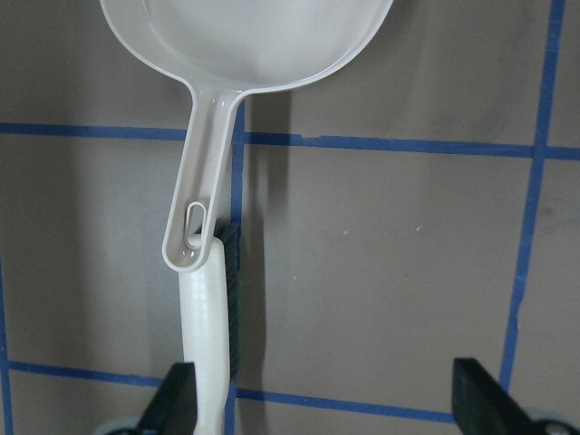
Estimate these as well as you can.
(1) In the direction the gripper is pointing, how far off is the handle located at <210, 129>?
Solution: 0.143 meters
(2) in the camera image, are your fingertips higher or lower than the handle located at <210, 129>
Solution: Lower
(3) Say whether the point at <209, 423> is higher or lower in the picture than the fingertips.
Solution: Lower
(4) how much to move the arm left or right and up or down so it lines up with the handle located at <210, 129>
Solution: Left: 0.069 meters and up: 0.108 meters
